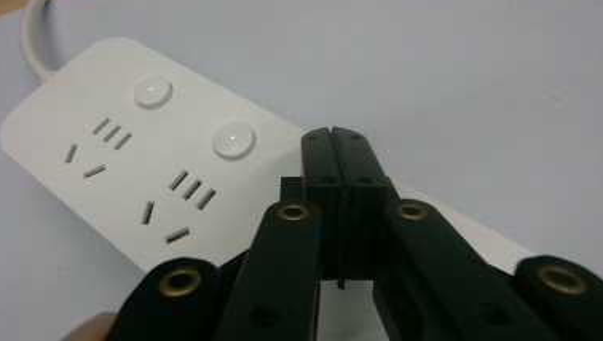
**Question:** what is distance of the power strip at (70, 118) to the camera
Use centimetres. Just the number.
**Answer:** 13.4

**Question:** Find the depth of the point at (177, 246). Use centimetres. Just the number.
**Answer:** 10.5

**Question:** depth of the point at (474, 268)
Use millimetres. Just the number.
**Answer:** 60

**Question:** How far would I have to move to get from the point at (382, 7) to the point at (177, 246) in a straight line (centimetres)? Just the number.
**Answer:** 16.4

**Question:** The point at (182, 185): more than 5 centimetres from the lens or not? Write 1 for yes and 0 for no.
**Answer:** 1

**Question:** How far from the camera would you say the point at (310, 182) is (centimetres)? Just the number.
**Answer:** 8.3

